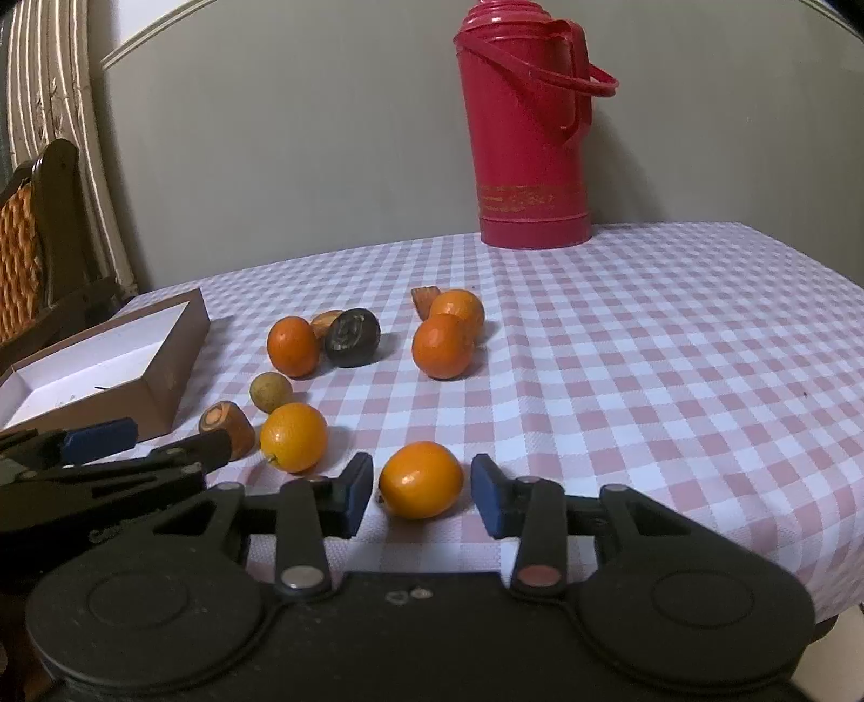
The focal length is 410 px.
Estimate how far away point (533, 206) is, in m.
0.424
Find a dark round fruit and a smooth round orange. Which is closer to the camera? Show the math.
Dark round fruit: at (352, 339), depth: about 26.1 cm
Smooth round orange: at (421, 481), depth: about 14.2 cm
Compare the depths: 14.2 < 26.1
Closer to the camera: smooth round orange
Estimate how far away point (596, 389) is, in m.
0.206
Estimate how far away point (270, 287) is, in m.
0.482
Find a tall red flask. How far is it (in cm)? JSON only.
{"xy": [508, 108], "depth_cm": 37.1}
